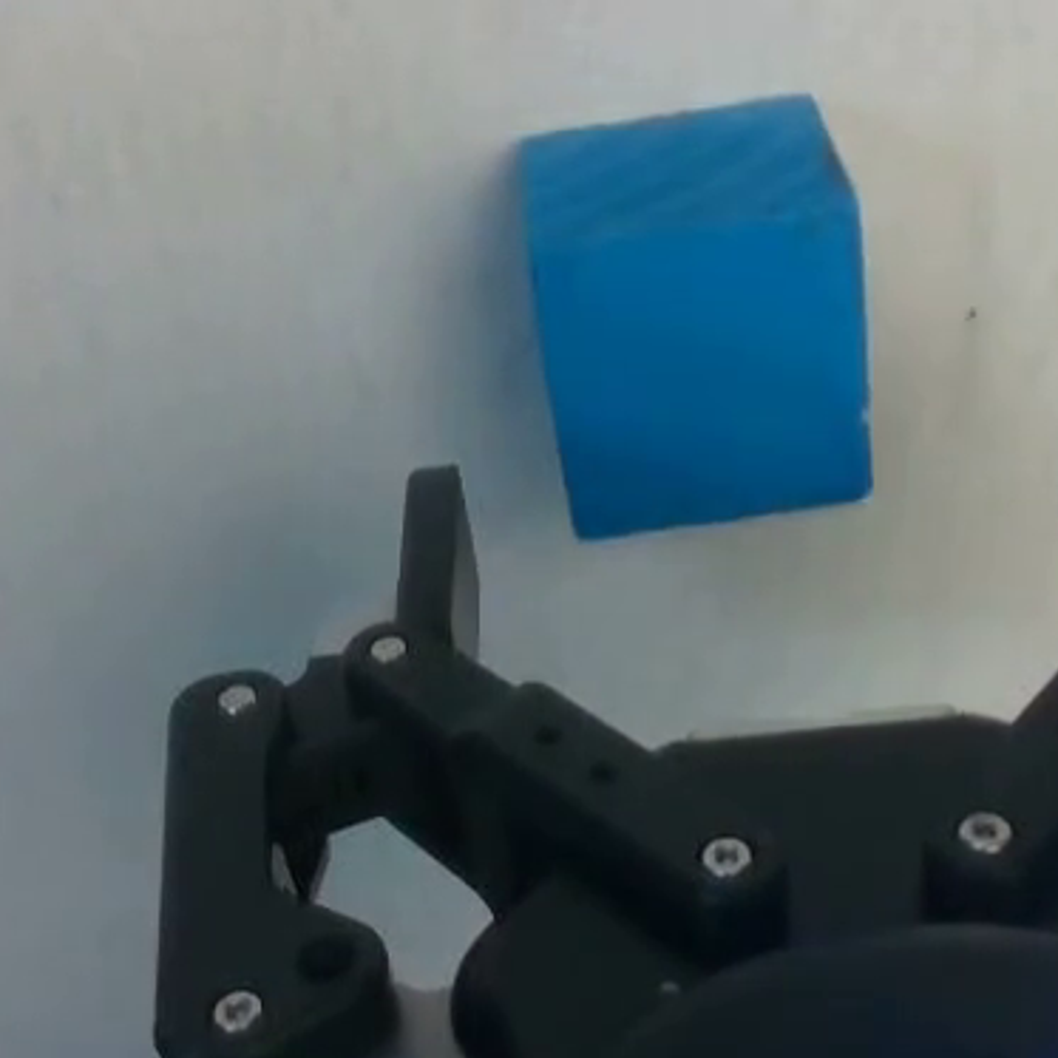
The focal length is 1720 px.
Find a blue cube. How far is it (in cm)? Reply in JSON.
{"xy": [693, 313], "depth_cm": 25.6}
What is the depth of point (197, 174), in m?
0.293
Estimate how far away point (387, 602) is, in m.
0.343
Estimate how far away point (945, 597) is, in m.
0.343
